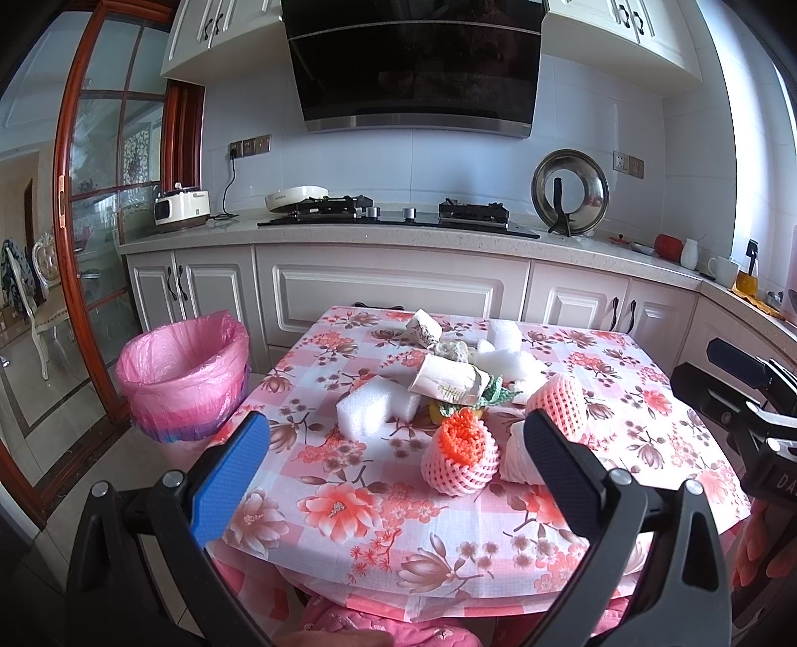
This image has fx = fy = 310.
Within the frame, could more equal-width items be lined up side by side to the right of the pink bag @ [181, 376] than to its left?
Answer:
yes
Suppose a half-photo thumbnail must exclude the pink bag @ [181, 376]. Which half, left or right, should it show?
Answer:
right
